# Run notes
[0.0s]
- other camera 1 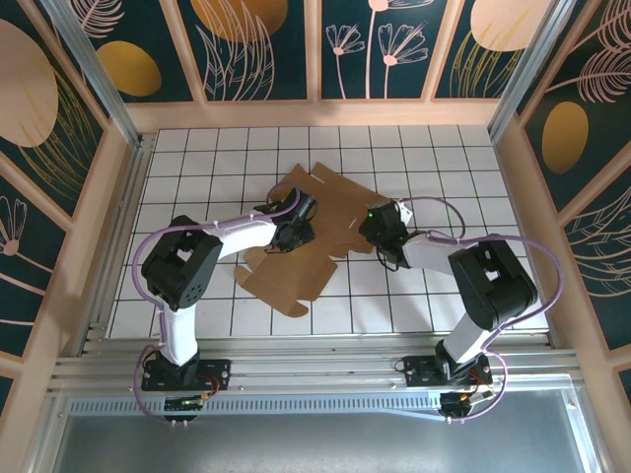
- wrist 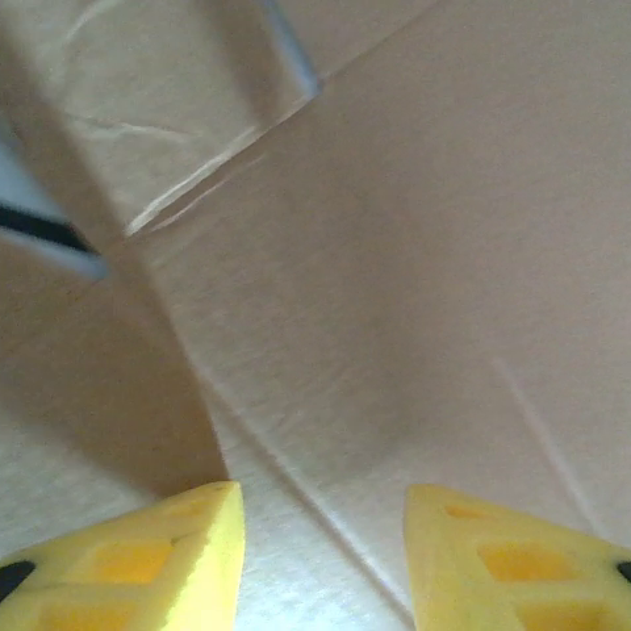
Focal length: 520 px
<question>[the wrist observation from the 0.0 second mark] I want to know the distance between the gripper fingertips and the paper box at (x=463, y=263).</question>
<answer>0.057 meters</answer>
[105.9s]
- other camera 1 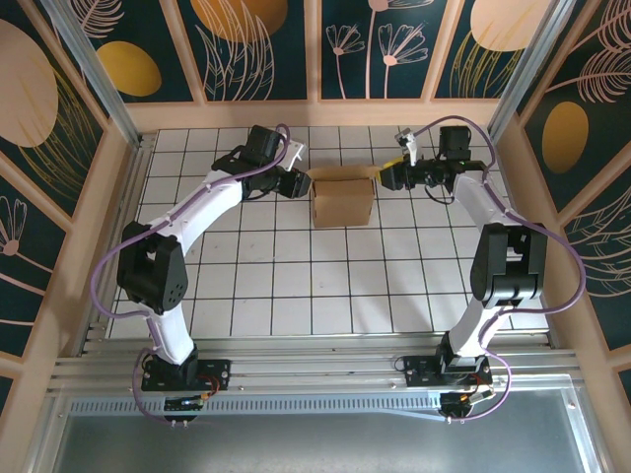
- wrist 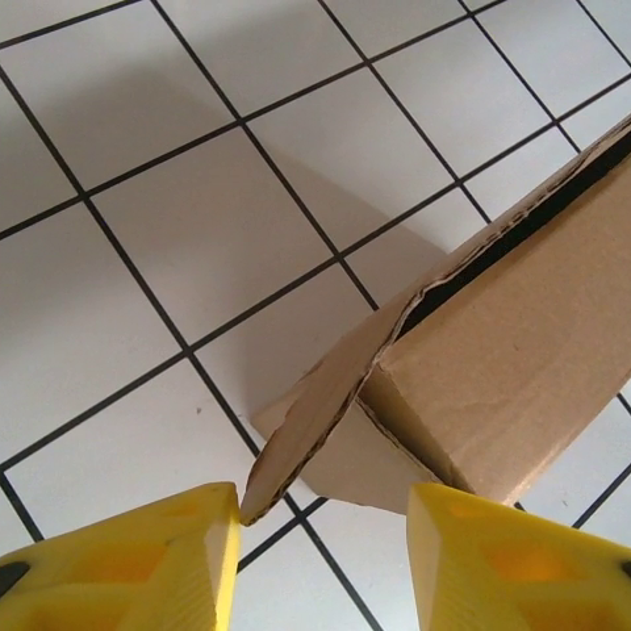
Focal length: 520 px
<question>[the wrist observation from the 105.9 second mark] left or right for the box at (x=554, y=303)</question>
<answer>Right</answer>
